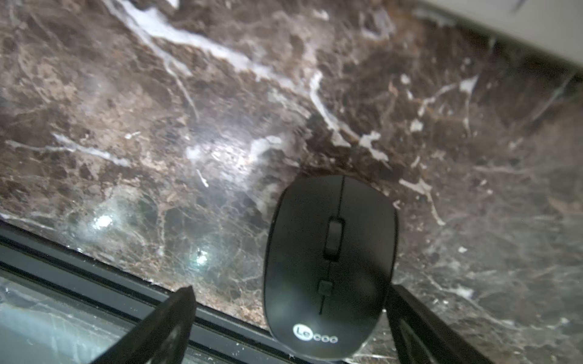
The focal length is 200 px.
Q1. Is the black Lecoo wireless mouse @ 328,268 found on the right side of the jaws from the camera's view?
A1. yes

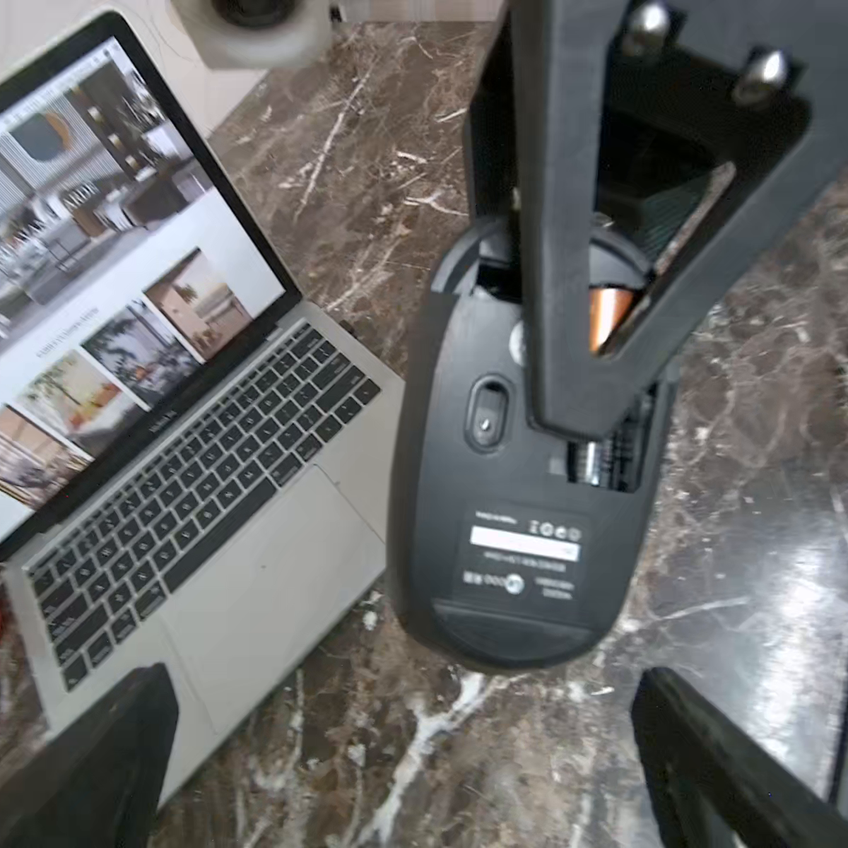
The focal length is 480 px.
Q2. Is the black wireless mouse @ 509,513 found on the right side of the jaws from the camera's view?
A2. yes

